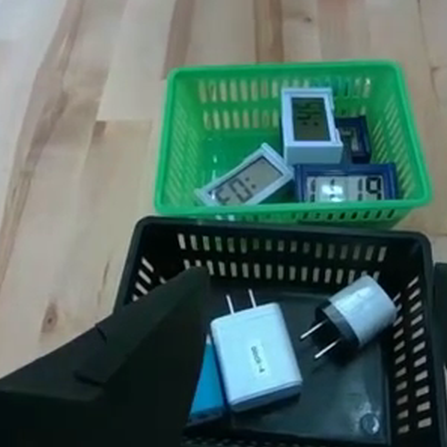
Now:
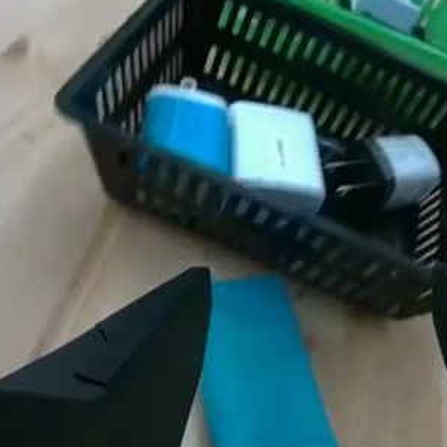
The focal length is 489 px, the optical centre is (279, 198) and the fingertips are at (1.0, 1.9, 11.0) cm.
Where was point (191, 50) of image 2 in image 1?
[170, 271]
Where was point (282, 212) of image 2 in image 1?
[265, 439]
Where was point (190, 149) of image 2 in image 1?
[196, 405]
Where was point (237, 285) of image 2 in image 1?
out of view
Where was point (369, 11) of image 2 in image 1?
[299, 162]
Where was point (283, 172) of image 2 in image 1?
[264, 379]
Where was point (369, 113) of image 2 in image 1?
[325, 266]
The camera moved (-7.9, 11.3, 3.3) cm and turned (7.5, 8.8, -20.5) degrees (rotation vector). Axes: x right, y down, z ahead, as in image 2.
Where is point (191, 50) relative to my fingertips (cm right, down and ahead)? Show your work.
In image 1: (170, 271)
Lens distortion: small
With the camera's turn undone = (170, 271) rotated by (-7.5, -8.8, 20.5) degrees = (53, 282)
Shift in y = 282 - 50 = 232 px
Pixels from centre = 282 - 198 = 84 px
Depth = (focal length * move down - pixels from centre * move ahead) / shift = (489 * 11.3 - 84 * 3.3) / 232 = (5525.7 - 277.2) / 232 = 5248.5 / 232 = 22.6 cm
Right of the camera = (x - centre x) * depth / focal length = (191 - 279) * 22.6 / 489 = -4.1 cm
Down from the camera = (y - centre y) * depth / focal length = (50 - 198) * 22.6 / 489 = -6.8 cm
From the fingertips = (right, down, depth) - fingertips = (-4.1, -6.8, 22.6) - (1.0, 1.9, 11.0) = (-5.1, -8.7, 11.6) cm
Between the fingers? no
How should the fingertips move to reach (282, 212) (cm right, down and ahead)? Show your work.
In image 1: (265, 439)
Lens distortion: small
With the camera's turn undone = (265, 439) rotated by (-7.5, -8.8, 20.5) degrees = (81, 495)
Shift in y = 495 - 212 = 283 px
Pixels from centre = 495 - 198 = 297 px
Depth = (focal length * move down - pixels from centre * move ahead) / shift = (489 * 11.3 - 297 * 3.3) / 283 = (5525.7 - 980.1) / 283 = 4545.6 / 283 = 16.1 cm
Right of the camera = (x - centre x) * depth / focal length = (282 - 279) * 16.1 / 489 = 0.1 cm
Down from the camera = (y - centre y) * depth / focal length = (212 - 198) * 16.1 / 489 = 0.5 cm
From the fingertips = (right, down, depth) - fingertips = (0.1, 0.5, 16.1) - (1.0, 1.9, 11.0) = (-0.9, -1.4, 5.1) cm
Between the fingers? no
